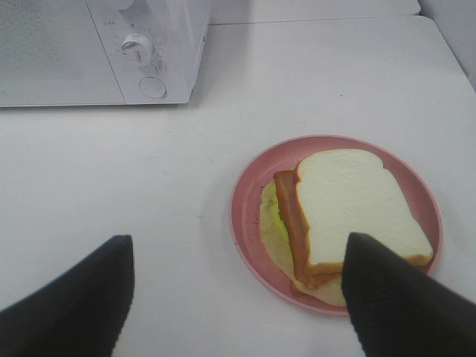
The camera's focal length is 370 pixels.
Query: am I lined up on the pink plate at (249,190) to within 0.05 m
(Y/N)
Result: N
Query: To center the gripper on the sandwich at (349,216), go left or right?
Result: right
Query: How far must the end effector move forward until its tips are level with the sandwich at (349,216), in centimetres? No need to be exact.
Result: 20 cm
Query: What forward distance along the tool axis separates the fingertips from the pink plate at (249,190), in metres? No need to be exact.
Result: 0.28 m
